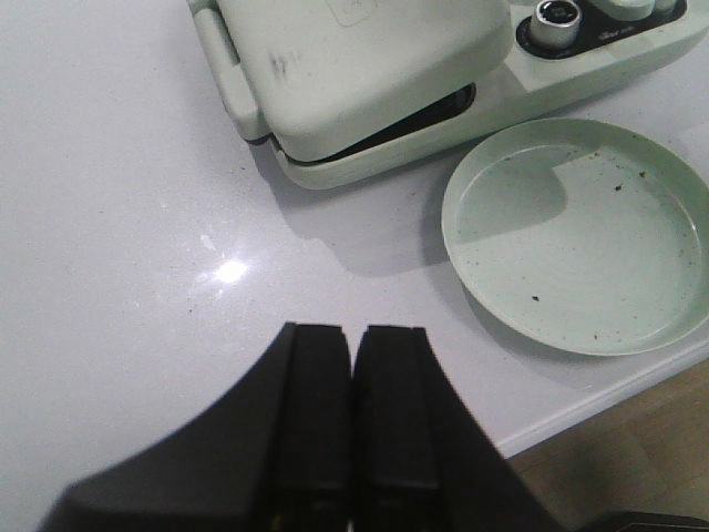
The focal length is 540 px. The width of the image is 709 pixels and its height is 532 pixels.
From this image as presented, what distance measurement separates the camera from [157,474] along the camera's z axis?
0.213 feet

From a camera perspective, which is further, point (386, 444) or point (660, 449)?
point (660, 449)

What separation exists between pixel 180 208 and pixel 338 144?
0.151m

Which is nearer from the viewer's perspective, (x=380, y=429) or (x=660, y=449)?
(x=380, y=429)

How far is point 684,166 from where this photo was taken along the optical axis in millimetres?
381

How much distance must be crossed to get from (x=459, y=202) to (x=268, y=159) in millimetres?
157

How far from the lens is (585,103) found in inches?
17.29

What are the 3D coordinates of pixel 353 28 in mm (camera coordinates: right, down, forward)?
(-1, -133, 342)

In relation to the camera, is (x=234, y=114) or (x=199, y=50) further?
(x=199, y=50)

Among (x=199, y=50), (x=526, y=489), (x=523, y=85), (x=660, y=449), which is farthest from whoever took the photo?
(x=660, y=449)

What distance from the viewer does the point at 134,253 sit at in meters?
0.401

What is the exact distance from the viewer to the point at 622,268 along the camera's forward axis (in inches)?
14.34

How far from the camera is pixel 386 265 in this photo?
1.264ft

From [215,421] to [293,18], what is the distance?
0.330m

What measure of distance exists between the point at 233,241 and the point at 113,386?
12.4 centimetres

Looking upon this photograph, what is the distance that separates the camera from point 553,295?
36.0 centimetres

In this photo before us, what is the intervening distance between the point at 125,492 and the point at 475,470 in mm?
43

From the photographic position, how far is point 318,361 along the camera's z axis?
0.322 feet

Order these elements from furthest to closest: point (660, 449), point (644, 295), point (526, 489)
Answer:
1. point (660, 449)
2. point (644, 295)
3. point (526, 489)

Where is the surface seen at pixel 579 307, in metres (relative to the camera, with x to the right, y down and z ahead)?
(0.146, 0.043, 0.354)

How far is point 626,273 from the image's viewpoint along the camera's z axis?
362 millimetres

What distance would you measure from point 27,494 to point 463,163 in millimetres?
351

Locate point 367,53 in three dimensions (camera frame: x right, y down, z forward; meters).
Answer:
(0.007, -0.114, 0.332)
